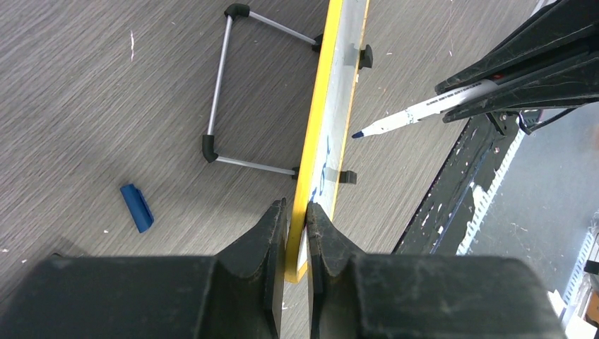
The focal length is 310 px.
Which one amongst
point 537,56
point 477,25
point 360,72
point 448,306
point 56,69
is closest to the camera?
point 448,306

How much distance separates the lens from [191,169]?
0.936ft

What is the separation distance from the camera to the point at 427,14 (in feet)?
1.400

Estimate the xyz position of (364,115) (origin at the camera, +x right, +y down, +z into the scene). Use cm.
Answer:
(8.1, -7.0, 37.9)

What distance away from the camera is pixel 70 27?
23.9 centimetres

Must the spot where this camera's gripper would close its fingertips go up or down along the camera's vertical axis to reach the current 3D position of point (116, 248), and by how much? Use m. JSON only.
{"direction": "down", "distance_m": 0.048}

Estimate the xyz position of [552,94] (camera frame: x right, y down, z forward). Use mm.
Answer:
(118, -36, 141)

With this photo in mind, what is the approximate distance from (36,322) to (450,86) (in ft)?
0.633

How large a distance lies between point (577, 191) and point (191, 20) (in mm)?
815

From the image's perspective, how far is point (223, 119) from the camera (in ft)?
0.977

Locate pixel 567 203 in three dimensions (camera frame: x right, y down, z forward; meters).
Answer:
(0.564, 0.068, 0.634)

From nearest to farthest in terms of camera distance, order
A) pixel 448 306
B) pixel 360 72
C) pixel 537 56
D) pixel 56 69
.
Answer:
1. pixel 448 306
2. pixel 537 56
3. pixel 56 69
4. pixel 360 72

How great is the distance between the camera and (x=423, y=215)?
434mm

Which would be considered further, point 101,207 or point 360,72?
point 360,72

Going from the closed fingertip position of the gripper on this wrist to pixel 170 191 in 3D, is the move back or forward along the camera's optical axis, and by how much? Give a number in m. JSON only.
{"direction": "forward", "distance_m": 0.128}

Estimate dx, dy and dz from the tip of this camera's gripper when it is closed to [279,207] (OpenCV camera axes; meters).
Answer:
(-0.006, -0.002, -0.018)

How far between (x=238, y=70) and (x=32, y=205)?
0.205 metres

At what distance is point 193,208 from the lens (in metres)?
0.287

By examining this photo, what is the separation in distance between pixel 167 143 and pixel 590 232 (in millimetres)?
899

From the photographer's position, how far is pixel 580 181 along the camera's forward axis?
0.659m

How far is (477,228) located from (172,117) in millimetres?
478

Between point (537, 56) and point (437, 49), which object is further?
point (437, 49)

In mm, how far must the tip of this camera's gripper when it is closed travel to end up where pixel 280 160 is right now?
181

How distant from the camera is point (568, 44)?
0.148m

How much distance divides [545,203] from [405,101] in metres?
0.414

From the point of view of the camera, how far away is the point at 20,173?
228 millimetres

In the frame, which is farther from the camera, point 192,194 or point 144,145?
point 192,194
